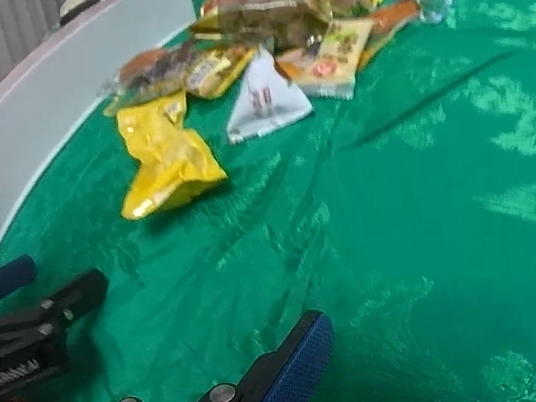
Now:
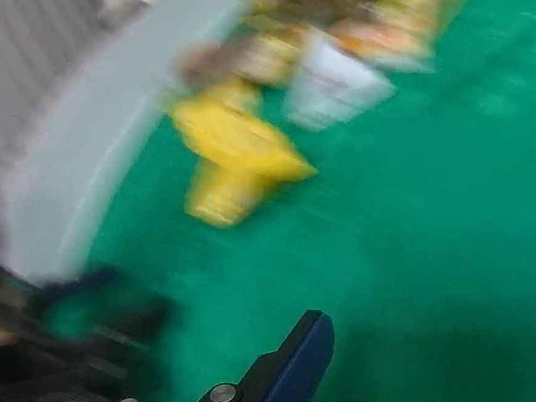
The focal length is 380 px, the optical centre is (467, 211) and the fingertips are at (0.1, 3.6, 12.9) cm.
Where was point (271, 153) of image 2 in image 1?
[204, 166]
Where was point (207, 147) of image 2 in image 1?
[144, 153]
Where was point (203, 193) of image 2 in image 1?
[138, 199]
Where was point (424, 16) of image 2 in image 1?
[365, 52]
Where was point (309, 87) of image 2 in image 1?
[245, 105]
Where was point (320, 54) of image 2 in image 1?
[259, 75]
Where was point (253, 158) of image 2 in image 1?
[187, 168]
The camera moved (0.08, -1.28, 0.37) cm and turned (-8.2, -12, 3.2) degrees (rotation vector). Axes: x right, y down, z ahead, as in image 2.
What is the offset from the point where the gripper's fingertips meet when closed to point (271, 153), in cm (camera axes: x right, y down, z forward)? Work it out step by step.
Match in image 1: (204, 166)
Lens distortion: too large to triangulate
Estimated depth ≈ 19.6 cm
Right of the camera ≈ -11.3 cm
Down from the camera ≈ -3.3 cm
Offset = (right, down, depth) - fingertips = (-11.3, -3.3, 19.6) - (0.1, 3.6, 12.9) = (-11.4, -6.9, 6.7) cm
Would closing now pinch that exact spot? no
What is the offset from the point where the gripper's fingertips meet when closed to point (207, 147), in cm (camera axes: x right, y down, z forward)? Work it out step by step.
Match in image 1: (144, 153)
Lens distortion: too large to triangulate
Estimated depth ≈ 21.0 cm
Right of the camera ≈ -17.5 cm
Down from the camera ≈ -4.3 cm
Offset = (right, down, depth) - fingertips = (-17.5, -4.3, 21.0) - (0.1, 3.6, 12.9) = (-17.6, -7.9, 8.1) cm
Would closing now pinch that exact spot? no
